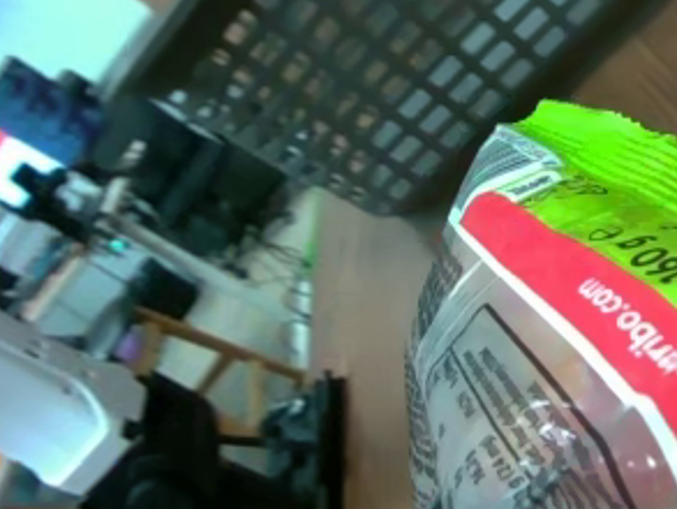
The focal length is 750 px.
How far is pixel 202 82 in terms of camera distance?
22.98 inches

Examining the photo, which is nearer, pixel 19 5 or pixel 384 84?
pixel 384 84

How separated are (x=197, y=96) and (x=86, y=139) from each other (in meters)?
2.37

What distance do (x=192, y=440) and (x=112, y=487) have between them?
0.05 m

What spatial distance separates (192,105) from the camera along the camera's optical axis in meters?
0.60

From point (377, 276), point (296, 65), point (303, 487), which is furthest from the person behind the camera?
point (377, 276)

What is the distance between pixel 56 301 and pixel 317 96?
6.833ft

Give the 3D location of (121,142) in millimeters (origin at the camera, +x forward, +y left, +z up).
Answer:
(2889, 754, 403)

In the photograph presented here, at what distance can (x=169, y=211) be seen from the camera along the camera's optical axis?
11.748ft

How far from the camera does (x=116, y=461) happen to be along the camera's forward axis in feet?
1.50

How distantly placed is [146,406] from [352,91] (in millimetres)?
276

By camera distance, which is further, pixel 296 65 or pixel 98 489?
pixel 296 65

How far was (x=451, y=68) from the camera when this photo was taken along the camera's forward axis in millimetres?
586

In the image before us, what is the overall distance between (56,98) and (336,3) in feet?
8.17

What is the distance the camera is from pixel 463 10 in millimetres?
555

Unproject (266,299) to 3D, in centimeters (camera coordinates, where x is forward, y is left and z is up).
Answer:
(304.8, 26.0, -17.6)

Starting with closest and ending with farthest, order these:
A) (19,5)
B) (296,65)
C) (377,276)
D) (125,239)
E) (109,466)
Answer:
(109,466) < (296,65) < (377,276) < (125,239) < (19,5)

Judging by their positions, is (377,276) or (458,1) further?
(377,276)

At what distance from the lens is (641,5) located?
578 millimetres

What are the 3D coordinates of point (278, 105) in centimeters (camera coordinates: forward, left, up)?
(60.1, 4.3, 11.6)

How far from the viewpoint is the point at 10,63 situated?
109.61 inches

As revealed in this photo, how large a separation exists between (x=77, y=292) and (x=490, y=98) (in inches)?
84.56

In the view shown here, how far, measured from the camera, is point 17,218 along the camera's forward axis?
2.68 meters
